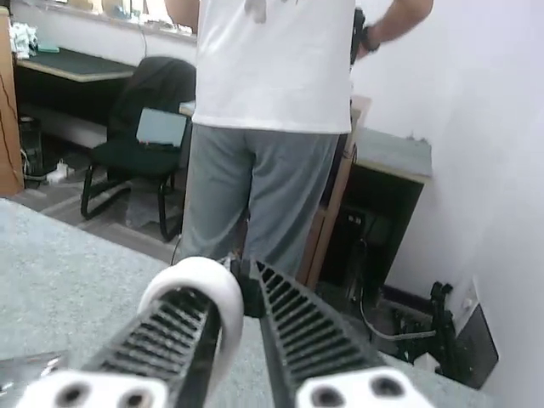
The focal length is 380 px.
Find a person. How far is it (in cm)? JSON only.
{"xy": [263, 111], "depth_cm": 79.3}
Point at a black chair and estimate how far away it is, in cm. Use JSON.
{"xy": [127, 156], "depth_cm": 175.7}
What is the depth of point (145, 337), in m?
0.09
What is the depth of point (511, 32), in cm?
129.1
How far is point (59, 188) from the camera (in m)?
2.09
